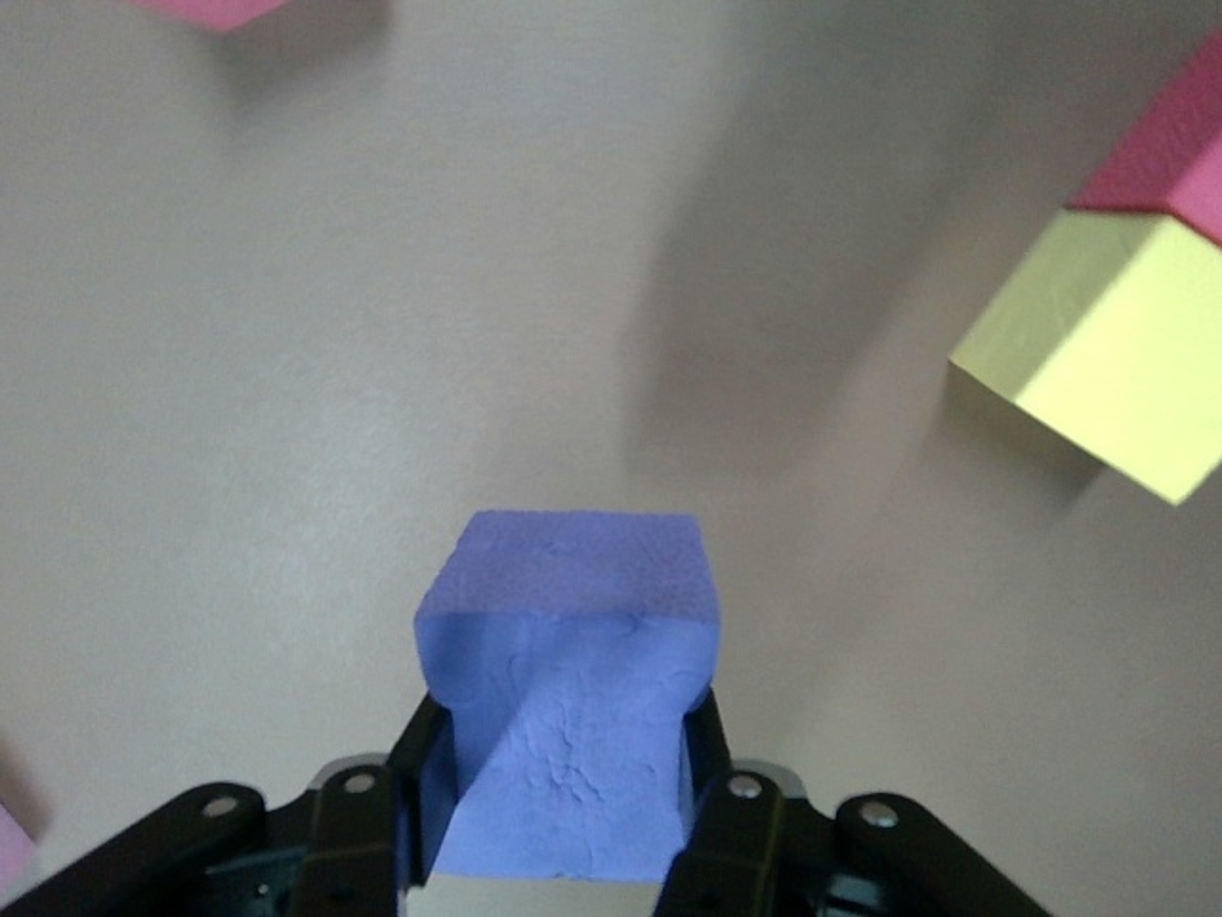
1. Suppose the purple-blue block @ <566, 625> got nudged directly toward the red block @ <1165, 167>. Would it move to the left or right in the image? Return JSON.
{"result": "right"}
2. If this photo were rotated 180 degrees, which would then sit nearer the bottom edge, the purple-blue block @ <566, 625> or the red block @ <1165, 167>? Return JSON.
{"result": "the red block"}
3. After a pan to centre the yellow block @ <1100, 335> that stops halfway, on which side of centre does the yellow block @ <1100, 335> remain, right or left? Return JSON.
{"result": "right"}
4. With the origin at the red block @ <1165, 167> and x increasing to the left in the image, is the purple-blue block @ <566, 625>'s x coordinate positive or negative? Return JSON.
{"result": "positive"}
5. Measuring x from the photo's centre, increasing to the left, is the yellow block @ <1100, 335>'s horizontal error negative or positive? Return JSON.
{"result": "negative"}
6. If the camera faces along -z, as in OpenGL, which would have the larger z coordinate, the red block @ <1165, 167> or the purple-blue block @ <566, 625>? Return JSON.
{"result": "the purple-blue block"}
